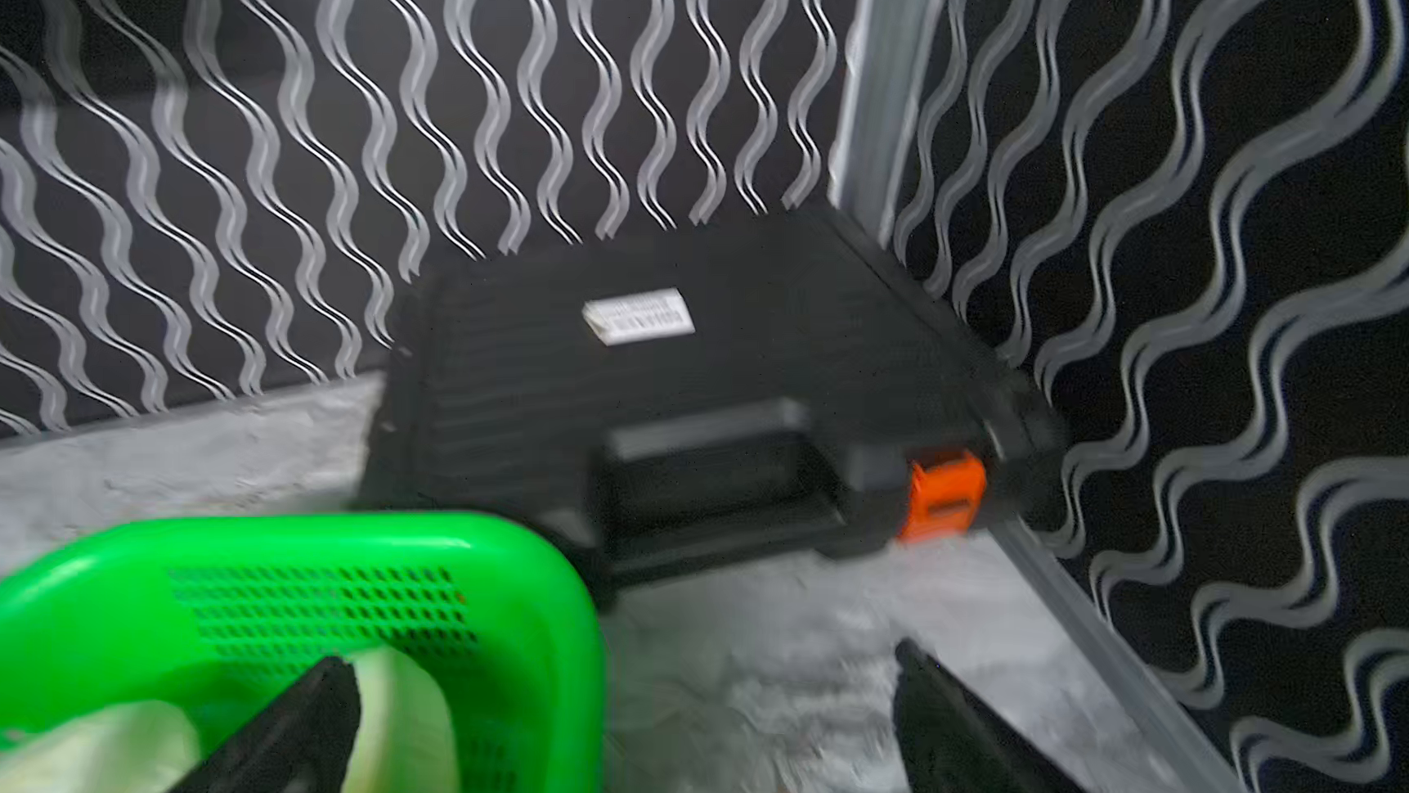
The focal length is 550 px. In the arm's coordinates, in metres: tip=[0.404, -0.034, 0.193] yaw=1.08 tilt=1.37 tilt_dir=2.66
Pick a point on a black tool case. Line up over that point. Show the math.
Black tool case: pixel (732, 439)
Where the gripper would land: below the picture
Offset right in the picture ≈ 0.045 m
Offset up in the picture ≈ 0.173 m
Picture right, in the arm's axes = (cos(yaw), sin(yaw)) = (cos(1.08), sin(1.08)) = (0.471, 0.882)
Picture up, in the arm's axes = (-sin(yaw), cos(yaw)) = (-0.882, 0.471)
Move = offset right × picture right + offset up × picture up = 0.045 × (0.471, 0.882) + 0.173 × (-0.882, 0.471) = (-0.131, 0.121) m
Target = tip + move = (0.404, -0.034) + (-0.131, 0.121) = (0.273, 0.087) m
Length of the move = √((-0.131)² + 0.121²) = 0.178 m
Lined up to begin with (within 0.02 m)? 0.178 ≥ 0.02, so no
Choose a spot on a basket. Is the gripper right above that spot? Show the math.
Basket: pixel (187, 613)
Where the gripper would land: below the picture
Offset right in the picture ≈ -0.221 m
Offset up in the picture ≈ 0.095 m
Picture right, in the arm's axes = (cos(yaw), sin(yaw)) = (cos(1.08), sin(1.08)) = (0.471, 0.882)
Picture up, in the arm's axes = (-sin(yaw), cos(yaw)) = (-0.882, 0.471)
Move = offset right × picture right + offset up × picture up = -0.221 × (0.471, 0.882) + 0.095 × (-0.882, 0.471) = (-0.188, -0.150) m
Target = tip + move = (0.404, -0.034) + (-0.188, -0.150) = (0.216, -0.184) m
Length of the move = √((-0.188)² + (-0.150)²) = 0.241 m
Lined up (within 0.02 m)? 0.241 ≥ 0.02, so no
